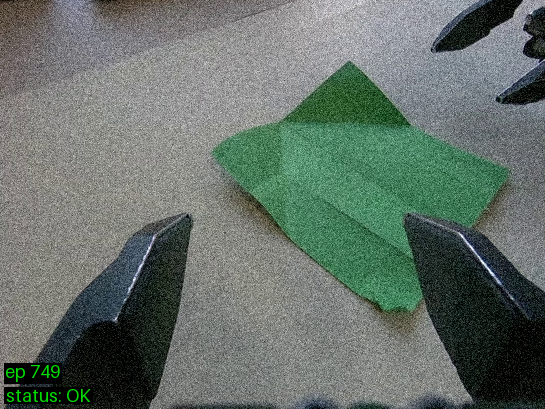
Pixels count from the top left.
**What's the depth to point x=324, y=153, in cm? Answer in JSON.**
{"answer_cm": 22.2}

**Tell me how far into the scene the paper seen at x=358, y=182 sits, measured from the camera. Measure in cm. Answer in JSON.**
{"answer_cm": 20.7}

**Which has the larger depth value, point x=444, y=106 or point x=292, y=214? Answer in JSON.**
{"answer": "point x=444, y=106"}

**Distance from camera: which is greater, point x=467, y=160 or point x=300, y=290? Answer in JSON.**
{"answer": "point x=467, y=160"}

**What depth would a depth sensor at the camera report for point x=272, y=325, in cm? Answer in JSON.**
{"answer_cm": 15.2}

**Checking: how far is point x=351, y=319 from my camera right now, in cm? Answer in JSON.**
{"answer_cm": 15.4}

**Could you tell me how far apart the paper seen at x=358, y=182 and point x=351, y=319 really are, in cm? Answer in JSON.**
{"answer_cm": 8.6}

